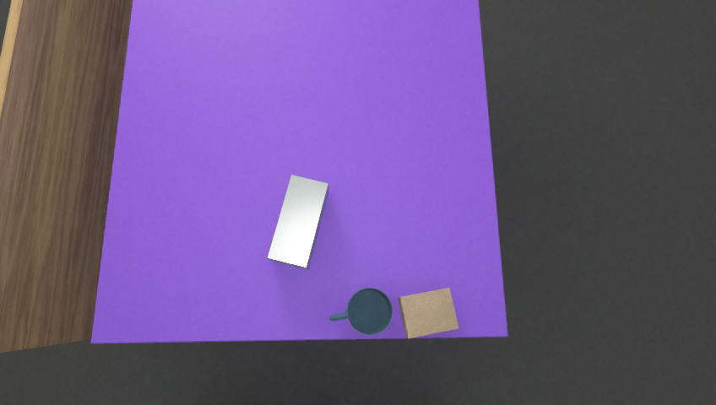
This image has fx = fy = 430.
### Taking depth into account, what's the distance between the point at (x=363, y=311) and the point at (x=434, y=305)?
Approximately 131 mm.

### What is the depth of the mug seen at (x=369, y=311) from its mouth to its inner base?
Approximately 56 mm.

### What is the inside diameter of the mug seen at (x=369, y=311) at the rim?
Approximately 78 mm.

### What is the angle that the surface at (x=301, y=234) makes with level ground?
Approximately 0°.

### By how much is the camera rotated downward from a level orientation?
Approximately 77°.

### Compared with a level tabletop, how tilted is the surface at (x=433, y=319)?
Approximately 0°.

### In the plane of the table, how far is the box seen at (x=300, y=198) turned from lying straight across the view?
Approximately 77°.

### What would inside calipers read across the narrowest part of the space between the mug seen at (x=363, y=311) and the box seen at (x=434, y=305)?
Approximately 21 mm.

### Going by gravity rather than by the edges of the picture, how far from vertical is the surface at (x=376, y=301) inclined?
Approximately 90°.

